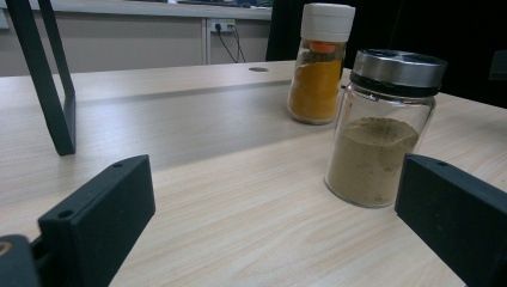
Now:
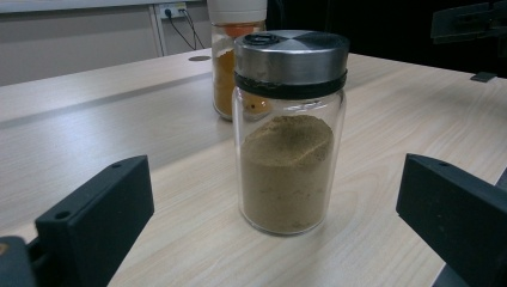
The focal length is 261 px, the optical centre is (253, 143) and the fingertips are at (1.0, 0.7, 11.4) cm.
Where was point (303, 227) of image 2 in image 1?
[382, 202]
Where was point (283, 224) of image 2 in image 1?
[368, 196]
